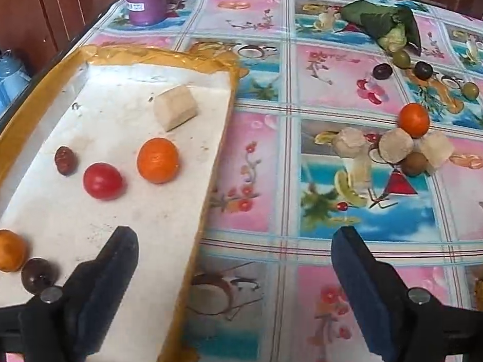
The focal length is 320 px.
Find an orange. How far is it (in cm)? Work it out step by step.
Location: (158, 159)
Edge pixels: (158, 137), (158, 184)
Apparent span = 184 − 137 = 47 px
Physical span ≈ 3.6 cm
Distance = focal length × physical span ÷ apparent span = 320 × 3.6 ÷ 47 = 24.5 cm
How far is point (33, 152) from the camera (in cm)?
26.1
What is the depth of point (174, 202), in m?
0.239
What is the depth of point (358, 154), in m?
0.275
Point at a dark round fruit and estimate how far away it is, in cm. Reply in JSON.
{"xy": [37, 274], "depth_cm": 17.5}
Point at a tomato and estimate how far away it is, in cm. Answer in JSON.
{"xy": [104, 181], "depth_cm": 22.6}
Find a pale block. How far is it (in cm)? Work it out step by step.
Location: (176, 108)
Edge pixels: (155, 117), (194, 98)
Apparent span = √((194 − 155)² + (117 − 98)²) = 43 px
Physical span ≈ 3.9 cm
Distance = focal length × physical span ÷ apparent span = 320 × 3.9 ÷ 43 = 29.0 cm
